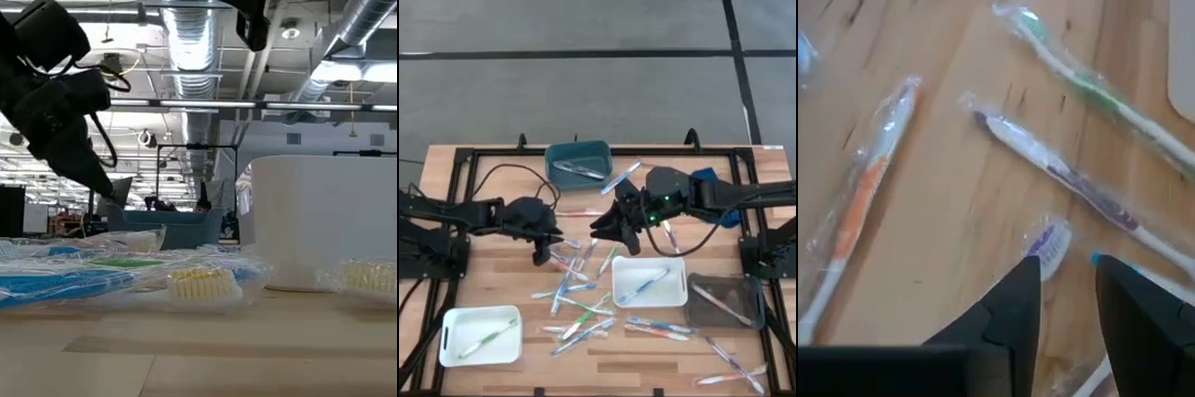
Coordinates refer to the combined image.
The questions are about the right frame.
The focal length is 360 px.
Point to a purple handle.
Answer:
(1065, 176)

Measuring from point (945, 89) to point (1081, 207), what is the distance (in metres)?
0.12

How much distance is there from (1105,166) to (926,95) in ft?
0.41

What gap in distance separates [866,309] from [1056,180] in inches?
4.75

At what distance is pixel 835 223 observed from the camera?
0.20 m

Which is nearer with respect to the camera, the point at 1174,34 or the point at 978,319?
the point at 978,319

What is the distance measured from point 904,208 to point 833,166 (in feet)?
0.16

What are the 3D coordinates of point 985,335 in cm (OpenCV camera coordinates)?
(-0.2, 2.3, 6.0)

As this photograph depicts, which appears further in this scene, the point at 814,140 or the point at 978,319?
the point at 814,140

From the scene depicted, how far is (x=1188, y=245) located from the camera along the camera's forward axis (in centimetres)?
19.3

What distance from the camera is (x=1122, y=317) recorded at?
3.07 inches

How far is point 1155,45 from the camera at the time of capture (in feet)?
0.87

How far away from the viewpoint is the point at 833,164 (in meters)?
0.22

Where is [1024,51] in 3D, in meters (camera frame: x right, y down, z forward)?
(0.021, -0.105, 0.260)

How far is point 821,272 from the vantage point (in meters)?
0.19

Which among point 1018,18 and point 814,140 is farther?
point 1018,18

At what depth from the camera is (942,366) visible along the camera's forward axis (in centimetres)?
3.5

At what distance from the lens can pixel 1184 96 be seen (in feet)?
0.76

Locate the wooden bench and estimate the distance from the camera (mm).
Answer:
(938,189), 210 mm
